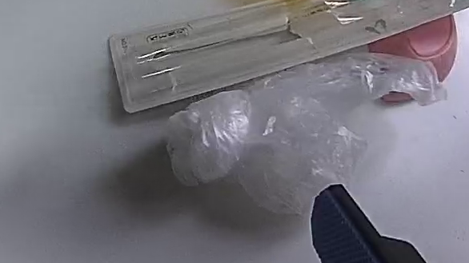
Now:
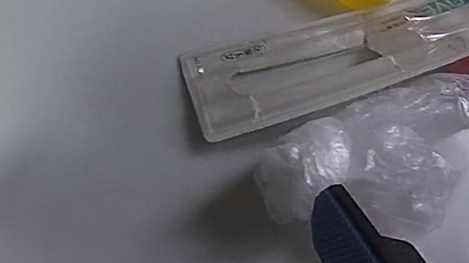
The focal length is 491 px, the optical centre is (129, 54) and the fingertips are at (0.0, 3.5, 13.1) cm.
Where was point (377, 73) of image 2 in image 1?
[292, 52]
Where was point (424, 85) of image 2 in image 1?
[336, 62]
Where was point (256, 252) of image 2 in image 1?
[169, 214]
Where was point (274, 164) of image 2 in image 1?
[177, 128]
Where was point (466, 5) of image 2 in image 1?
out of view
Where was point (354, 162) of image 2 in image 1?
[253, 128]
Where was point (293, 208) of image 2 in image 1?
[193, 169]
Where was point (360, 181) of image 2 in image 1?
[258, 146]
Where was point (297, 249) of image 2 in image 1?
[208, 212]
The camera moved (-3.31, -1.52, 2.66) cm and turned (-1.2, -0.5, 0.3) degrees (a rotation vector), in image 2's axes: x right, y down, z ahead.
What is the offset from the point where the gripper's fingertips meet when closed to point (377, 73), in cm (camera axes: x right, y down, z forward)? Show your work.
Match in image 1: (292, 52)
Lens distortion: too large to triangulate
Estimated depth ≈ 21.7 cm
Right of the camera ≈ 12.1 cm
Down from the camera ≈ 0.9 cm
From the fingertips = (right, down, depth) - fingertips = (12.1, 0.9, 21.7) - (0.0, 3.5, 13.1) = (12.1, -2.6, 8.6) cm
If I closed now, would that point be between the fingertips? no
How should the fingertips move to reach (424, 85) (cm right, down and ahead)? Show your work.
Match in image 1: (336, 62)
Lens distortion: too large to triangulate
Estimated depth ≈ 19.4 cm
Right of the camera ≈ 13.4 cm
Down from the camera ≈ 1.4 cm
From the fingertips = (right, down, depth) - fingertips = (13.4, 1.4, 19.4) - (0.0, 3.5, 13.1) = (13.4, -2.1, 6.3) cm
If I closed now, would that point be between the fingertips? no
